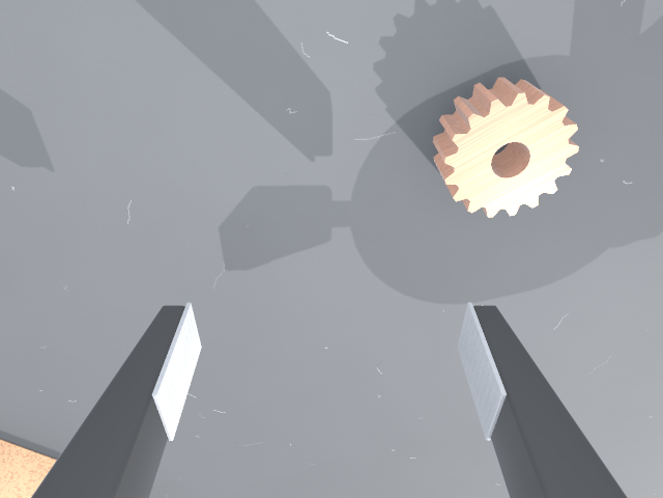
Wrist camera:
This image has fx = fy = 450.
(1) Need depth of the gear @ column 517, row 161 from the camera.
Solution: 0.125 m
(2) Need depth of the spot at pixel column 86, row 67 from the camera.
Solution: 0.117 m
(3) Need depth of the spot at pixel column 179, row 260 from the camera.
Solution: 0.153 m
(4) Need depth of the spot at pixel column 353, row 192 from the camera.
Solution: 0.140 m
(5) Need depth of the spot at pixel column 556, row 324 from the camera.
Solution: 0.176 m
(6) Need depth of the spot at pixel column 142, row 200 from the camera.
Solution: 0.140 m
